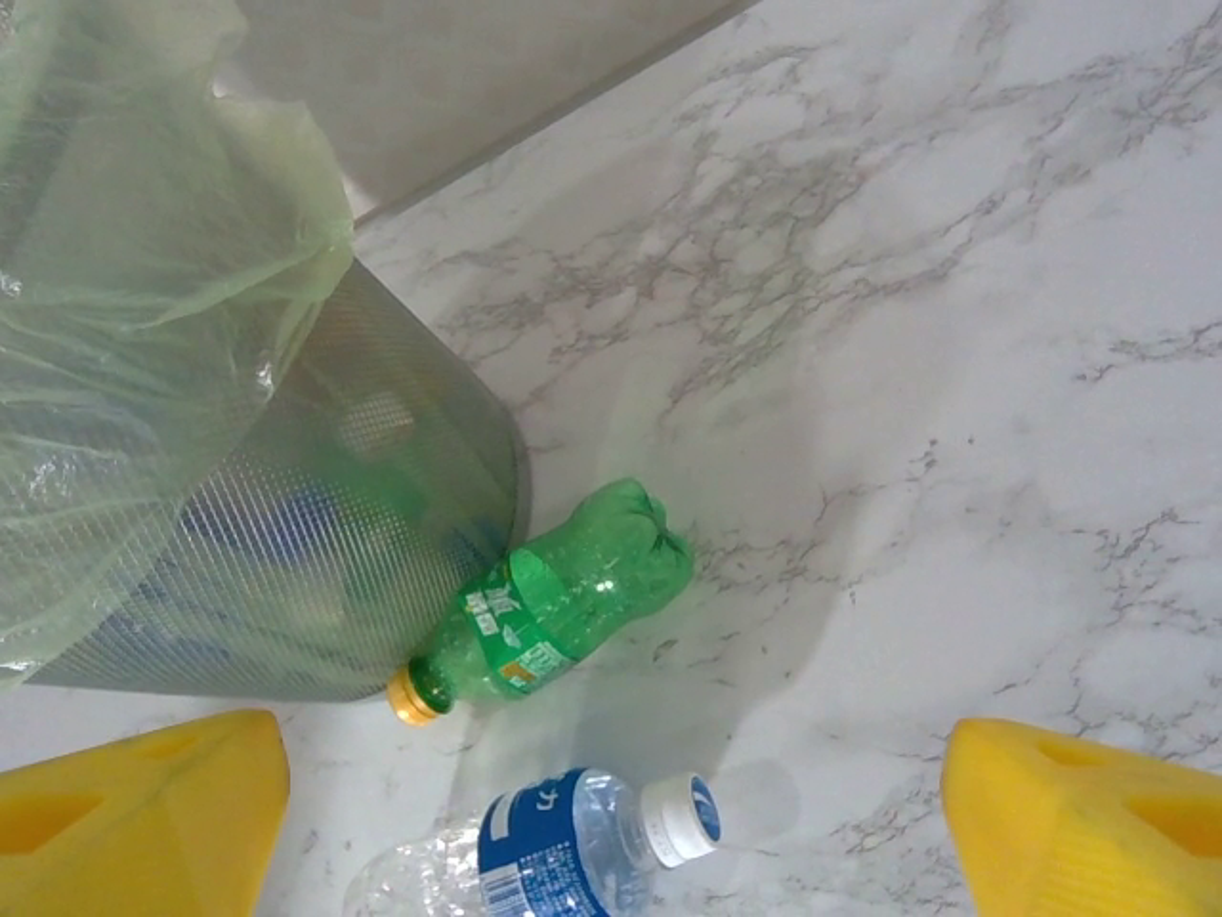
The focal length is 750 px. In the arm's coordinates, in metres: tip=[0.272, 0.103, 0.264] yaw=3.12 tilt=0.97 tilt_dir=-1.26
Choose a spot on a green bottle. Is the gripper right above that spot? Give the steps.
Green bottle: at (520, 625)
Spot straight below the gripper: (892, 813)
Gap right in the picture ≈ -0.137 m
Gap up in the picture ≈ 0.075 m
Picture right, in the arm's axes = (cos(yaw), sin(yaw)) = (cos(3.12), sin(3.12)) = (-1.000, 0.022)
Picture up, in the arm's axes = (-sin(yaw), cos(yaw)) = (-0.022, -1.000)
Move = gap right * picture right + gap up * picture up = -0.137 * (-1.000, 0.022) + 0.075 * (-0.022, -1.000) = (0.135, -0.078) m
Goal = tip + move = (0.272, 0.103) + (0.135, -0.078) = (0.407, 0.025) m
Distance to move = sqrt(0.135^2 + (-0.078)^2) = 0.156 m
Lined up (within 0.02 m)? 0.156 >= 0.02, so no
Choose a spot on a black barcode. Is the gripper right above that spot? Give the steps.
Black barcode: at (503, 889)
Spot straight below the gripper: (892, 813)
Gap right in the picture ≈ -0.137 m
Gap up in the picture ≈ -0.027 m
Picture right, in the arm's axes = (cos(yaw), sin(yaw)) = (cos(3.12), sin(3.12)) = (-1.000, 0.022)
Picture up, in the arm's axes = (-sin(yaw), cos(yaw)) = (-0.022, -1.000)
Move = gap right * picture right + gap up * picture up = -0.137 * (-1.000, 0.022) + (-0.027) * (-0.022, -1.000) = (0.138, 0.024) m
Goal = tip + move = (0.272, 0.103) + (0.138, 0.024) = (0.410, 0.127) m
Distance to move = sqrt(0.138^2 + 0.024^2) = 0.140 m
Lined up (within 0.02 m)? 0.140 >= 0.02, so no
